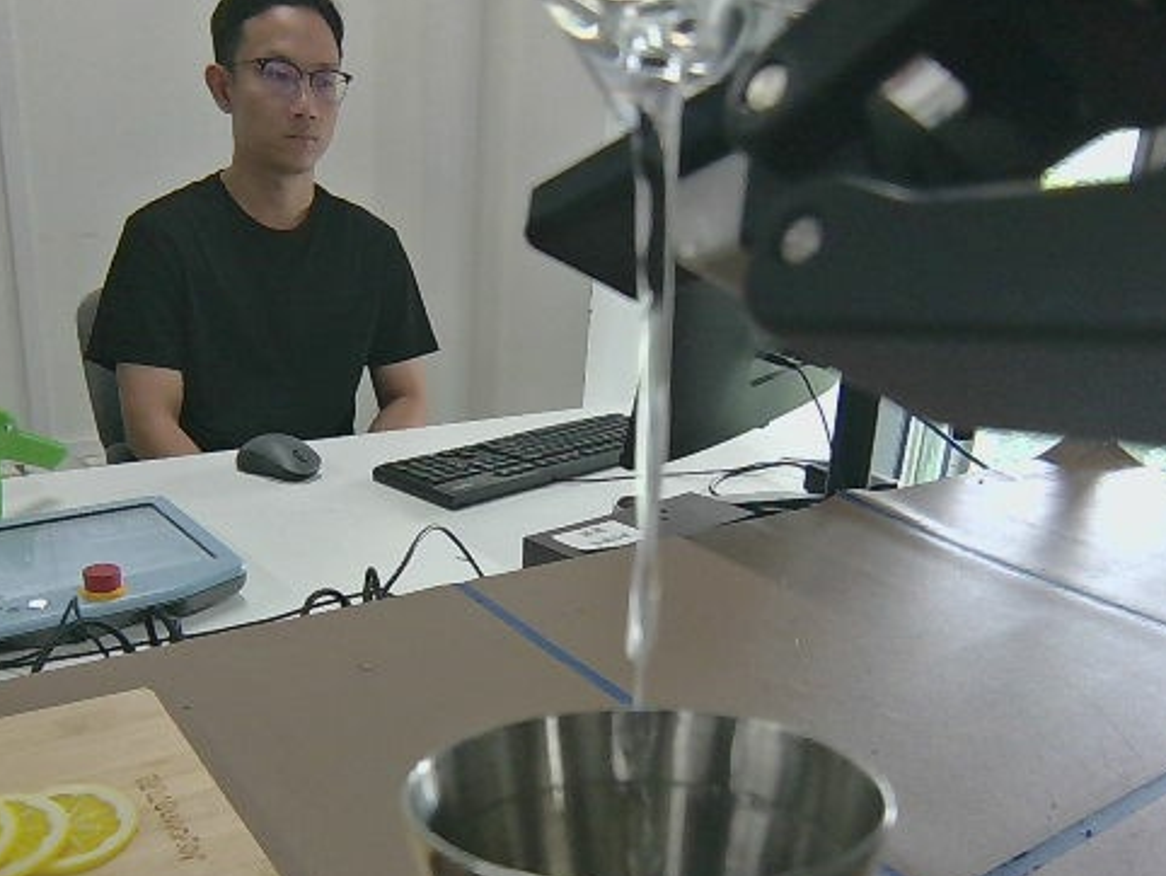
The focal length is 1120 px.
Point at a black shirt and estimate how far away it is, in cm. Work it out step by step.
Pixel: (269, 320)
Edge pixels: (141, 211), (356, 388)
Span in the image = √((356 − 141)² + (388 − 211)²) = 278 px
True span ≈ 40.1 cm
Depth = focal length × true span ÷ span in the image = 1120 × 40.1 ÷ 278 = 161.6 cm
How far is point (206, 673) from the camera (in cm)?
63.5
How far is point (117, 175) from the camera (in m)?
2.350
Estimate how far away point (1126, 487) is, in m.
1.098
